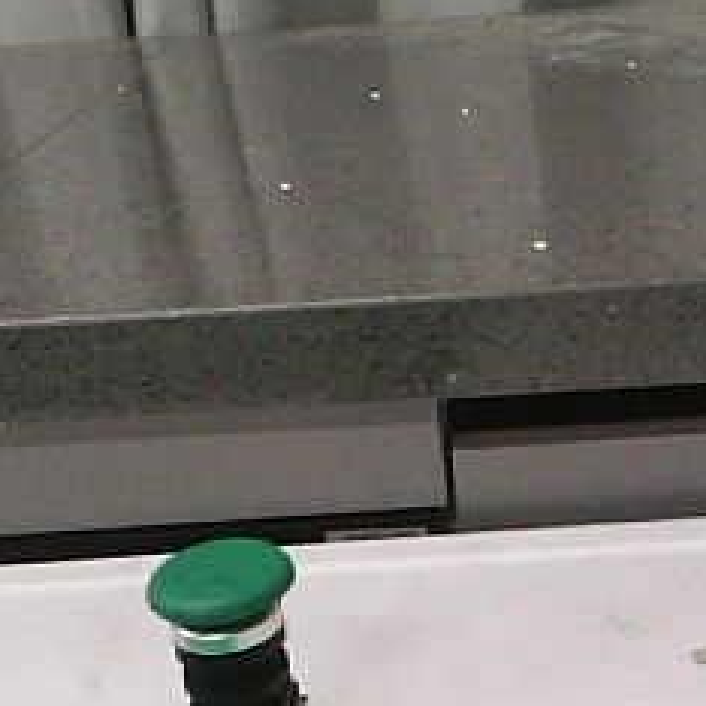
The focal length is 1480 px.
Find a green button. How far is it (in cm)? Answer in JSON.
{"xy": [215, 583], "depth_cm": 39.0}
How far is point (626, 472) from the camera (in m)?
0.564
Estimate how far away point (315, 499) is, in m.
0.567
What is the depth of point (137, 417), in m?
0.535
